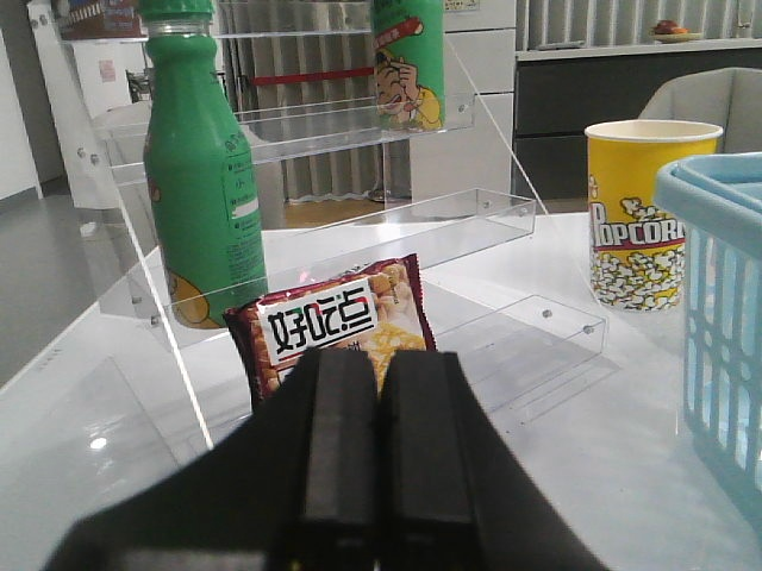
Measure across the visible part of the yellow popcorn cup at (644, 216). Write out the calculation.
Real size ≈ 19.8 cm
Opposite edges: (634, 310), (655, 119)
Size in pixels = √((655 - 634)² + (310 - 119)²) = 192 px
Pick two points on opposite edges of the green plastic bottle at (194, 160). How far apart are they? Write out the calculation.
Real size ≈ 6.3 cm
Opposite edges: (145, 169), (250, 151)
Size in pixels = √((250 - 145)² + (169 - 151)²) = 107 px
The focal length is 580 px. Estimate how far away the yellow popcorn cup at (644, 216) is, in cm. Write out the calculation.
Depth = focal length · real size / size in pixels = 580 · 19.8 / 192 = 59.8 cm
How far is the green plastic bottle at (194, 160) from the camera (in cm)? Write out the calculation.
Depth = focal length · real size / size in pixels = 580 · 6.3 / 107 = 34.1 cm
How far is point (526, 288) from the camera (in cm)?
66.6
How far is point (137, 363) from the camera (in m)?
0.556
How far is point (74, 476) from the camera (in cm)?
40.6
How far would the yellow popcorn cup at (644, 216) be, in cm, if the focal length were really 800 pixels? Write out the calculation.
Depth = focal length · real size / size in pixels = 800 · 19.8 / 192 = 82.5 cm
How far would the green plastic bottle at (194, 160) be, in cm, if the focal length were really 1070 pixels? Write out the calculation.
Depth = focal length · real size / size in pixels = 1070 · 6.3 / 107 = 63.0 cm
